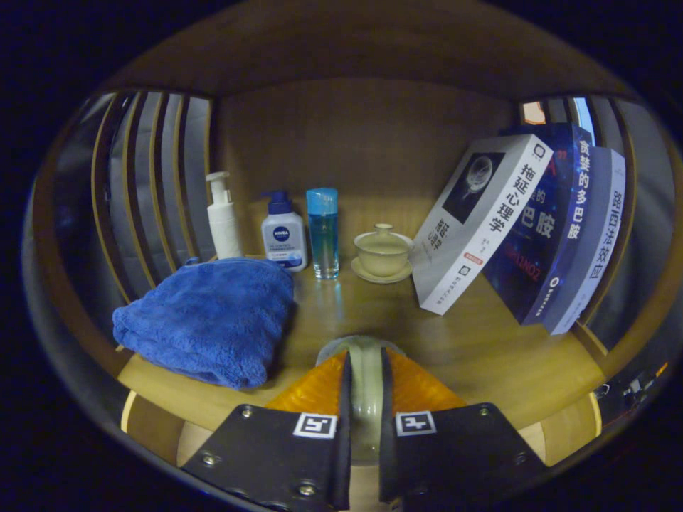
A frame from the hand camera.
<question>Roughly how far is the wooden countertop located at [477, 348] from the saucer located at [376, 279] in the actual scene?</question>
<answer>About 15.6 centimetres.</answer>
<question>From the camera, how far is the saucer located at [376, 279]?</question>
<answer>About 29.3 centimetres.</answer>
<question>Work out how far the wooden countertop located at [477, 348] is from the camera's viewpoint.</question>
<answer>About 18.5 centimetres.</answer>
